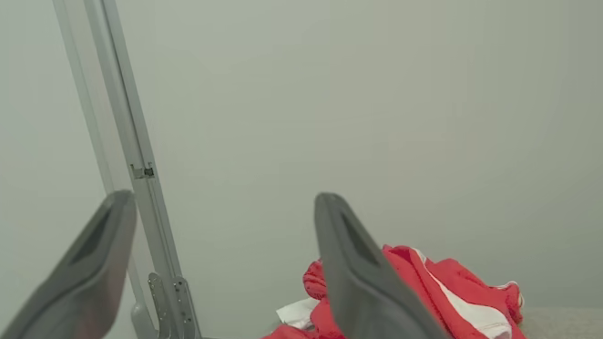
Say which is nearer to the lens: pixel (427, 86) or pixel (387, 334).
Pixel (387, 334)
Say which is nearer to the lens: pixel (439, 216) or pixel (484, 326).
Pixel (484, 326)
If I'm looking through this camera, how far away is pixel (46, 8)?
68.2 centimetres
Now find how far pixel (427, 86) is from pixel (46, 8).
62.7 centimetres
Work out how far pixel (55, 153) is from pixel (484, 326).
64.5 centimetres
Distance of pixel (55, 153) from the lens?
68.1 centimetres
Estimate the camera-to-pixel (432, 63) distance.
71.8 centimetres
